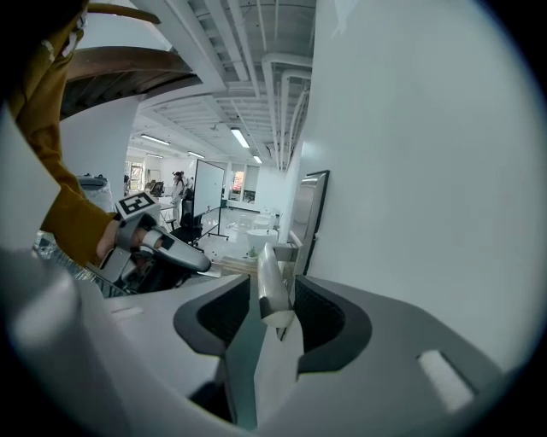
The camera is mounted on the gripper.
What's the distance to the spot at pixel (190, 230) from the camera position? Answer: roughly 7.0 feet
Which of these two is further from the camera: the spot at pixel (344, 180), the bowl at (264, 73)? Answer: no bowl visible
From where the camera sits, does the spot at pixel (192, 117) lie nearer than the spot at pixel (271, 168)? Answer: yes
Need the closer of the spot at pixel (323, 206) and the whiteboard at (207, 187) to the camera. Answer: the spot at pixel (323, 206)
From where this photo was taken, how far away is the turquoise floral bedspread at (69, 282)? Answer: can't see any turquoise floral bedspread
